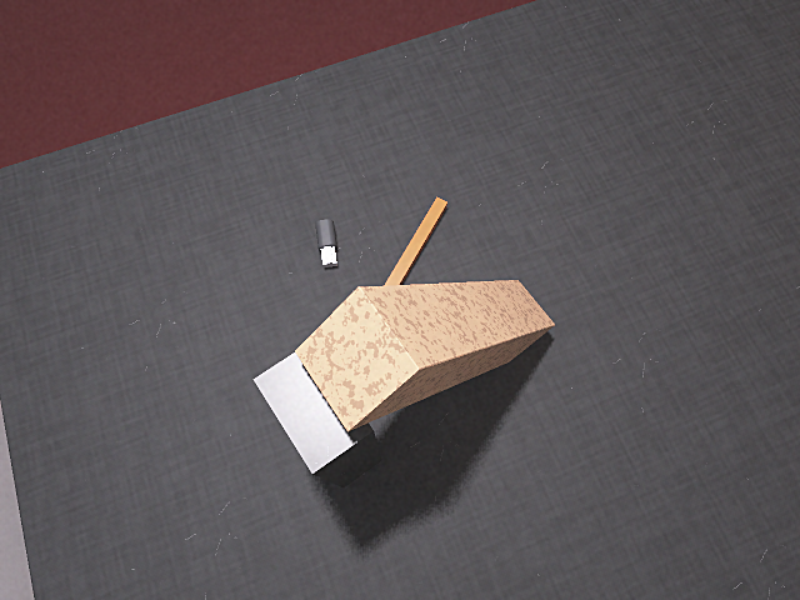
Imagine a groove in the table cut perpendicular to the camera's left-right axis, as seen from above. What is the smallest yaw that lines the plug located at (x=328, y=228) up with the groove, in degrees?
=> 10
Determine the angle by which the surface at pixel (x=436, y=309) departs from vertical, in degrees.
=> 36
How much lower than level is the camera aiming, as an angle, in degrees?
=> 70
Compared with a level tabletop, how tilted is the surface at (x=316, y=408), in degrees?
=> 0
